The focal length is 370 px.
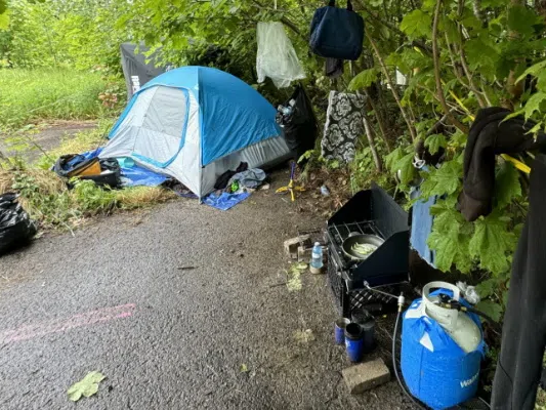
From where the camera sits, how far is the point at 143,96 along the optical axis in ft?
18.2

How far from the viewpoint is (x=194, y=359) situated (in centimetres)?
243

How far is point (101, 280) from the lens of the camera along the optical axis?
3420 mm

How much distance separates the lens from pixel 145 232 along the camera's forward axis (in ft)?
13.8

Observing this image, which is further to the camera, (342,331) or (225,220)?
(225,220)

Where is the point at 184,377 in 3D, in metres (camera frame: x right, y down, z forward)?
(-0.52, 1.04, 2.31)

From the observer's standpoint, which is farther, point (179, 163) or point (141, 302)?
point (179, 163)

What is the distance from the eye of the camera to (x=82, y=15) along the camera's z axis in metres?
10.4

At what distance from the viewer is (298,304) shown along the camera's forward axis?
2783 mm

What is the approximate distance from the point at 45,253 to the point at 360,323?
3.24 meters

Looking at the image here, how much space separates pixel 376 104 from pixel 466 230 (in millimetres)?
2620

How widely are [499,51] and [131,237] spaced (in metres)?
3.80

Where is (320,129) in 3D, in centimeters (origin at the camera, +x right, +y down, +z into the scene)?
(69, -108, 524)

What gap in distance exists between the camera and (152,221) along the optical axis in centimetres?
441

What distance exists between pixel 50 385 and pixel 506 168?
2.71 metres

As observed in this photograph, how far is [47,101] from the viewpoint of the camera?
380 inches

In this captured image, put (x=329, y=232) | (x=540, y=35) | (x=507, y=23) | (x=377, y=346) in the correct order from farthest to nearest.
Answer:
1. (x=329, y=232)
2. (x=377, y=346)
3. (x=540, y=35)
4. (x=507, y=23)

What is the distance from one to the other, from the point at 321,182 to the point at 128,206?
2.39 m

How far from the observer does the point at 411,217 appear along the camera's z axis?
2.53m

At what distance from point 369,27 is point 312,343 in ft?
7.14

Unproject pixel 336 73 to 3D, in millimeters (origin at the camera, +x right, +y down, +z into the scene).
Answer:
(528, -1074, 2960)

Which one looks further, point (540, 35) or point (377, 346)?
point (377, 346)

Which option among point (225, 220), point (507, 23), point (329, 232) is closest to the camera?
point (507, 23)
